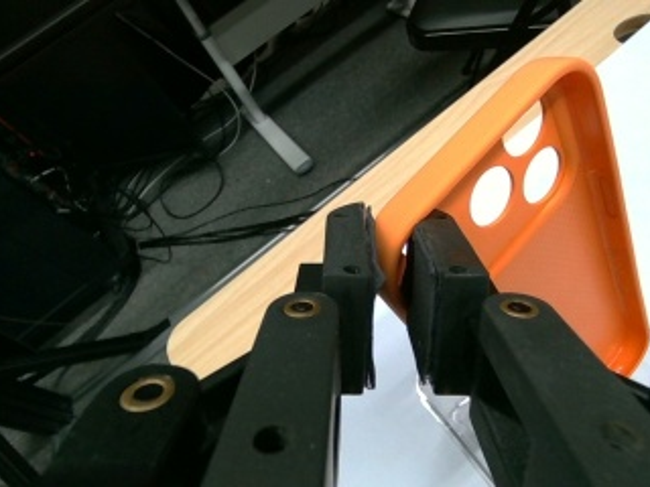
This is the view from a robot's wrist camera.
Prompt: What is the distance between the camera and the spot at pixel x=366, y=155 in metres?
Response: 1.39 m.

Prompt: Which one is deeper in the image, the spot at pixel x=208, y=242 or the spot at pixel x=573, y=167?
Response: The spot at pixel x=208, y=242.

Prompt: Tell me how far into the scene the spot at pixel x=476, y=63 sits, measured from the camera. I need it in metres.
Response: 1.37 m.

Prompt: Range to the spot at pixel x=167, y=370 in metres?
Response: 0.07 m.

